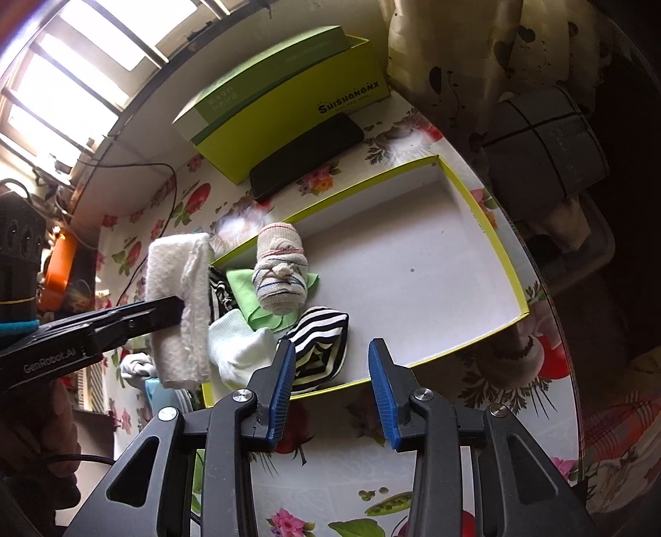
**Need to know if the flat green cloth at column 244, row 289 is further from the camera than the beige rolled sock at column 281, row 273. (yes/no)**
yes

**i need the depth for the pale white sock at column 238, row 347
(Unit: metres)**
0.202 m

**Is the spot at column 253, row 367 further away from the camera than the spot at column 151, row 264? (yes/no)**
yes

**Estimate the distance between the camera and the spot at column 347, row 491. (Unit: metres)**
0.161 m

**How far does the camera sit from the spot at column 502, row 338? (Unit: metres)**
0.156 m

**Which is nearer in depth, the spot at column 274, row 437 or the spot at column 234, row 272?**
the spot at column 274, row 437

